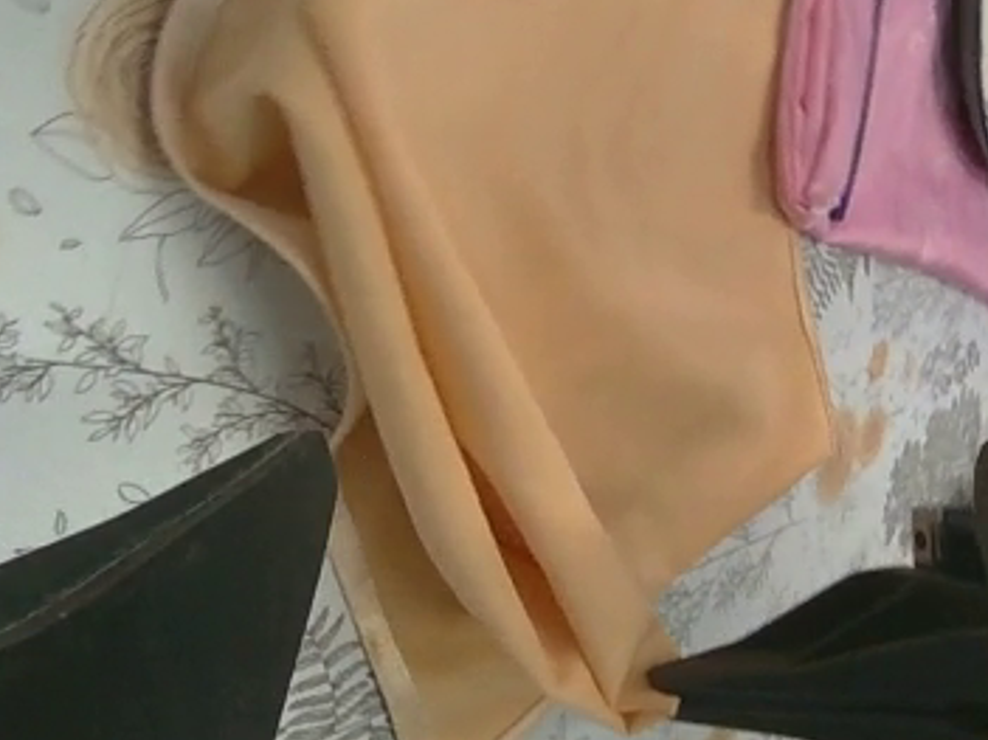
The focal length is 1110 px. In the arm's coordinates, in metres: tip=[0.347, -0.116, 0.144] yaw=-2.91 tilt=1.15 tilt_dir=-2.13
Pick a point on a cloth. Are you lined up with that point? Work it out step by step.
Cloth: at (471, 80)
Going straight down, the gripper lands at: (124, 362)
Gap right in the image: about 0.090 m
Gap up in the image: about 0.057 m
Image right, in the arm's axes = (cos(yaw), sin(yaw)) = (cos(-2.91), sin(-2.91)) = (-0.973, -0.230)
Image up, in the arm's axes = (-sin(yaw), cos(yaw)) = (0.230, -0.973)
Move = gap right * image right + gap up * image up = 0.090 * (-0.973, -0.230) + 0.057 * (0.230, -0.973) = (-0.074, -0.076) m
Target = tip + move = (0.347, -0.116) + (-0.074, -0.076) = (0.273, -0.192) m
Length of the move = sqrt((-0.074)^2 + (-0.076)^2) = 0.106 m
Lined up (within 0.02 m)? 0.106 >= 0.02, so no
